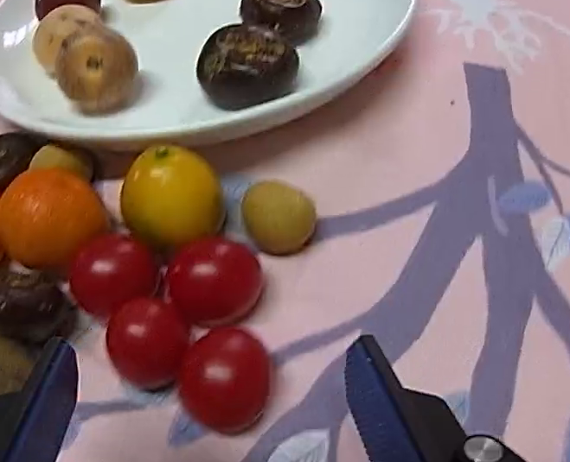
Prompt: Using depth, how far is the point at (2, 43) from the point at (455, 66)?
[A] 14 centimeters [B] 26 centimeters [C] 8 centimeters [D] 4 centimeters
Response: B

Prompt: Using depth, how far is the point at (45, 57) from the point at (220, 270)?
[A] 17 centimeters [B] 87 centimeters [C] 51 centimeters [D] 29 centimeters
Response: A

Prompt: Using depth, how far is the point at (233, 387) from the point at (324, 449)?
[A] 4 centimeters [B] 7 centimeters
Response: A

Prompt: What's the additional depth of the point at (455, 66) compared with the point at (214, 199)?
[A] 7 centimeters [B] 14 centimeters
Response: A

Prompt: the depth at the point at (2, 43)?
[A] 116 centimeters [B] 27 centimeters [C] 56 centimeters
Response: B

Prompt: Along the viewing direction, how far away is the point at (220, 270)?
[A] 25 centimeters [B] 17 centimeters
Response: B

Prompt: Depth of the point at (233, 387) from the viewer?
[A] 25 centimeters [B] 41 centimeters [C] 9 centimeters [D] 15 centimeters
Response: D

